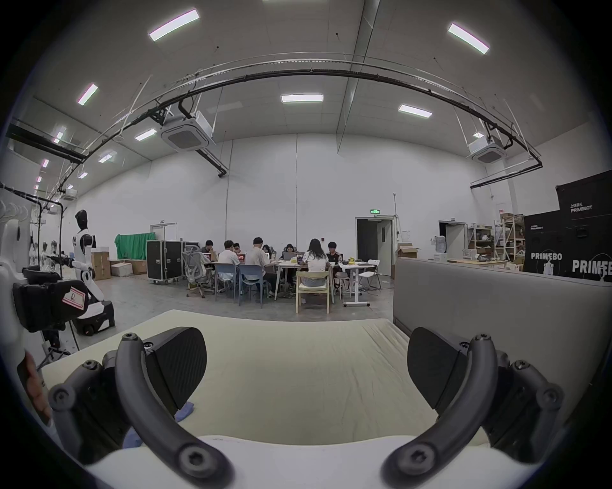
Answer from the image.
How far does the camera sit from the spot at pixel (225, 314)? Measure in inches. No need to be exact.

About 103 inches

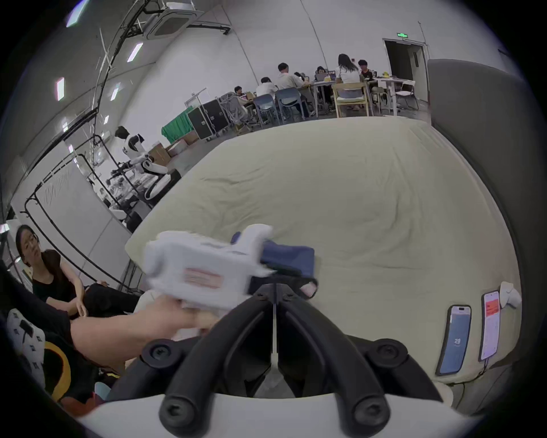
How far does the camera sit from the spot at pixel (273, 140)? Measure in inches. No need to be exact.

About 42 inches

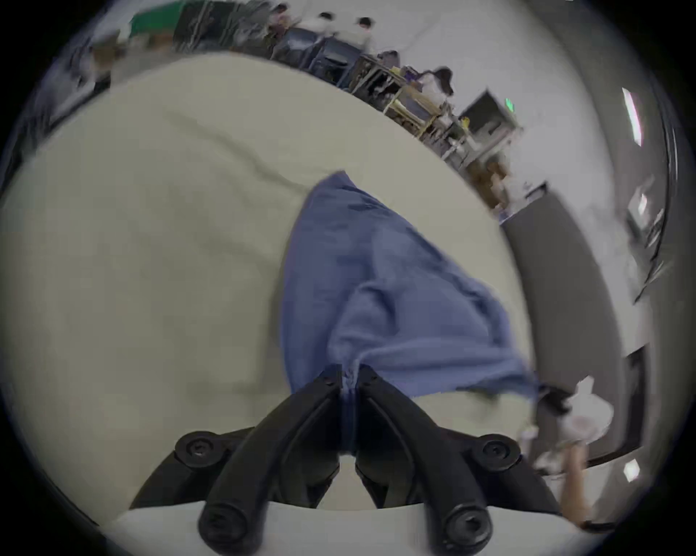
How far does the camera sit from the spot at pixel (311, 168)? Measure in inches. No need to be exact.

About 12 inches

